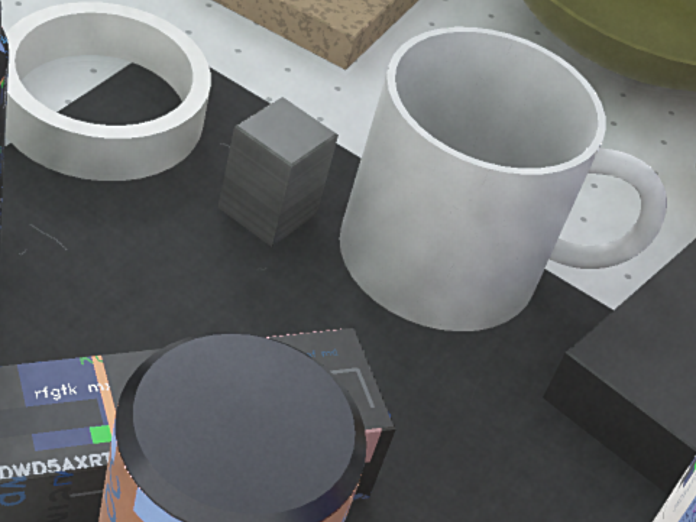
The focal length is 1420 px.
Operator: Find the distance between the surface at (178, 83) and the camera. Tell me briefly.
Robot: Roughly 0.635 m from the viewpoint.
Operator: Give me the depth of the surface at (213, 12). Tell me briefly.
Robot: 0.687 m from the camera.
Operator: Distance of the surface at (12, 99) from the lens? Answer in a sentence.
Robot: Its depth is about 0.578 m.
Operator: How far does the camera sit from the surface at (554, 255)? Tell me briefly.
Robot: Roughly 0.584 m from the viewpoint.
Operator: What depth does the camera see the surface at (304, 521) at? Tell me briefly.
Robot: 0.350 m, roughly.
